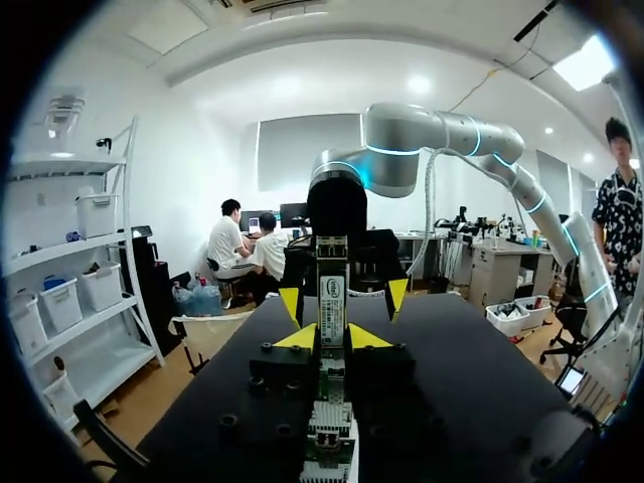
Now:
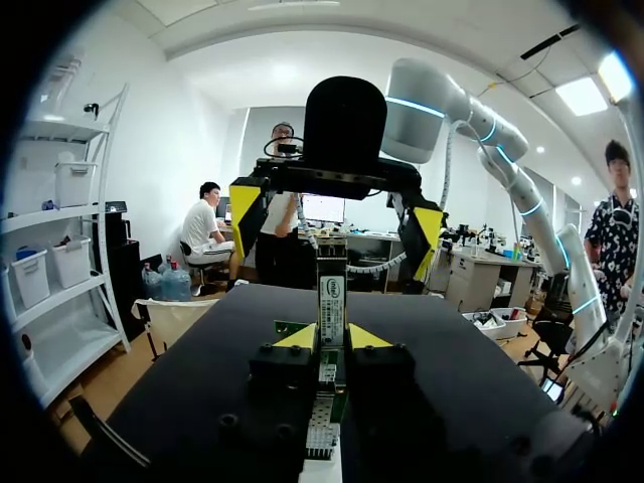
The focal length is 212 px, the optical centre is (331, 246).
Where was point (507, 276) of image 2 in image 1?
[528, 264]
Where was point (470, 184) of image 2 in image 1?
[485, 175]
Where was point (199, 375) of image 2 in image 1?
[241, 377]
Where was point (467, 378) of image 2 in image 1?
[474, 370]
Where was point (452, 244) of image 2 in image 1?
[472, 237]
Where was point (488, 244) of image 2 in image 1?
[508, 233]
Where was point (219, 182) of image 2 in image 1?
[239, 199]
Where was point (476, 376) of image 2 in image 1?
[483, 368]
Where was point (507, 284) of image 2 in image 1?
[529, 272]
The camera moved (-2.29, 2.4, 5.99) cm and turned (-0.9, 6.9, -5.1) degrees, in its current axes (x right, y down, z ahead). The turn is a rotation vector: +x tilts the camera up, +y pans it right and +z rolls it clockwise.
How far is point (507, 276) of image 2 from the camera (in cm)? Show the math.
Same point in image 1: (528, 264)
Lens distortion: too large to triangulate
Depth by eye ≈ 178.7 cm
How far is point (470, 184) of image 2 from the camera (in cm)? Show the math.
Same point in image 1: (485, 175)
Lens distortion: too large to triangulate
Depth by eye ≈ 269.2 cm
